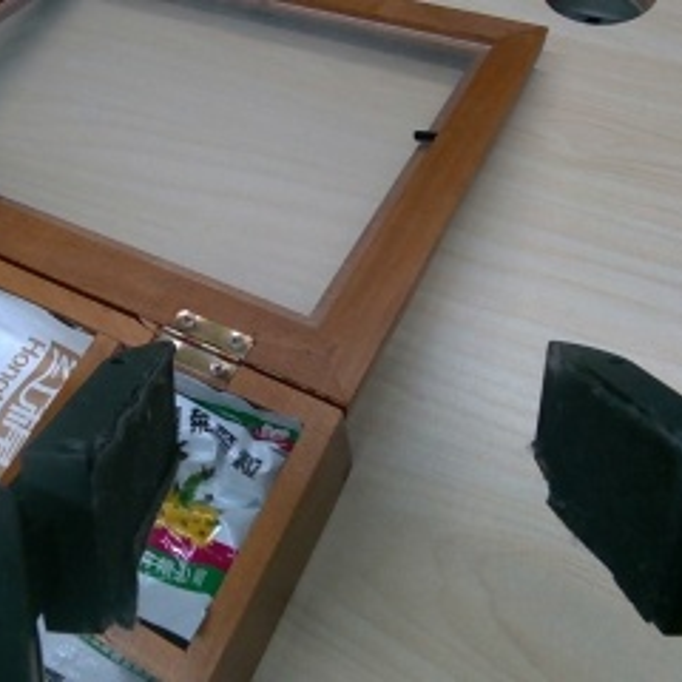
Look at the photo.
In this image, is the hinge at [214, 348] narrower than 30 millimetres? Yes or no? yes
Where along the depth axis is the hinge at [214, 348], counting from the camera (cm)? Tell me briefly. The z-distance from the camera to the hinge at [214, 348] is 16.0 centimetres.
